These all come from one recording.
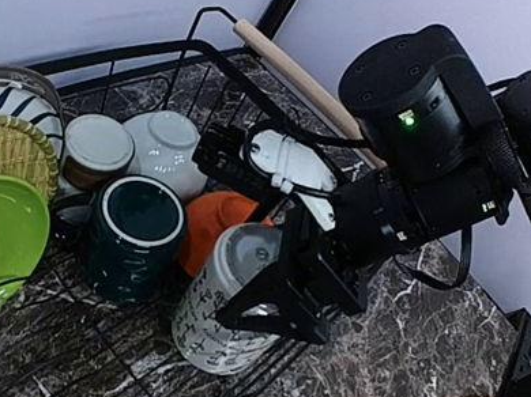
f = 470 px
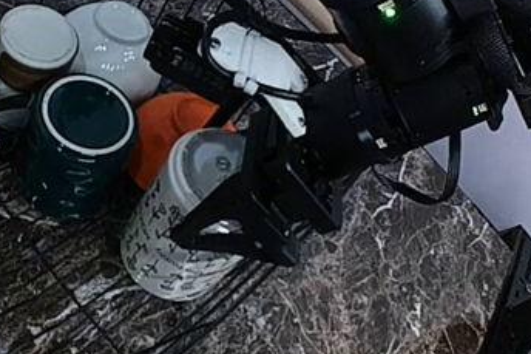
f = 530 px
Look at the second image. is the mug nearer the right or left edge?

left

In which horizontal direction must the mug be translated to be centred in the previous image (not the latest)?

right

